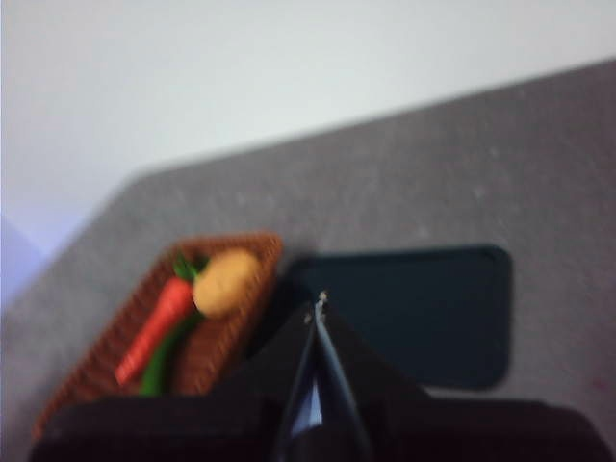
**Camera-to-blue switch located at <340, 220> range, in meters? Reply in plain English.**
The camera can't see the blue switch from here.

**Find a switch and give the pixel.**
I can't see the switch here.

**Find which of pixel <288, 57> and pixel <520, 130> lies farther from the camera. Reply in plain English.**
Pixel <288, 57> is further away.

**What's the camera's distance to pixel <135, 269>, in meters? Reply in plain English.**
Around 0.725 m.

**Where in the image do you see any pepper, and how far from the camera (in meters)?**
<159, 366>, 0.468 m

